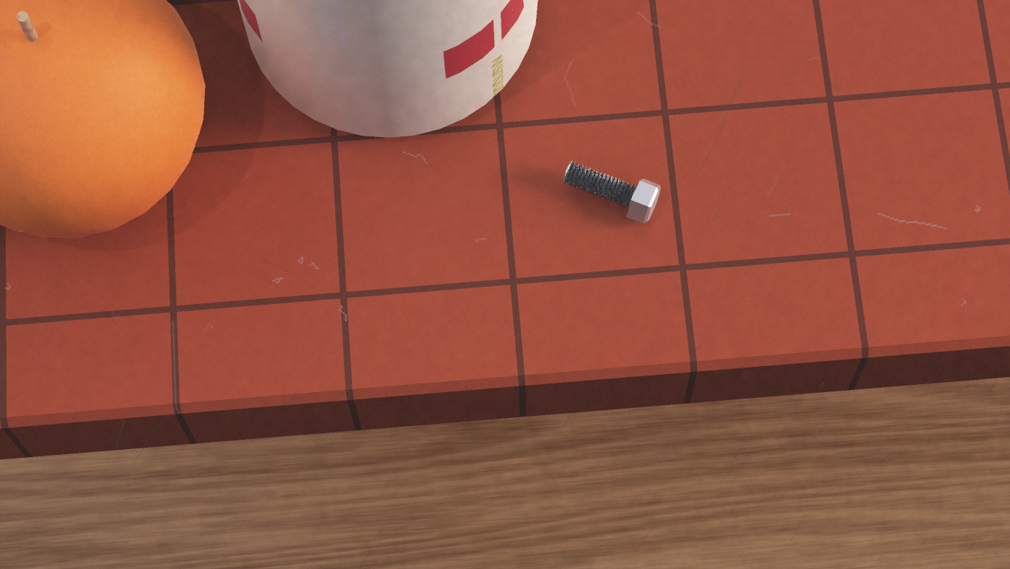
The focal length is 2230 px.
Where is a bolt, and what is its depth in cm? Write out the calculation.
Pixel: (616, 190)
Opposite edges: (565, 171), (655, 205)
Size in pixels = √((655 − 565)² + (205 − 171)²) = 96 px
Physical size ≈ 2.3 cm
Distance = focal length × physical size / size in pixels = 2230 × 2.3 / 96 = 53.4 cm
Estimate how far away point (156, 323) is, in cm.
53.0
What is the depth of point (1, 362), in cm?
52.8
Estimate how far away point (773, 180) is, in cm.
54.0
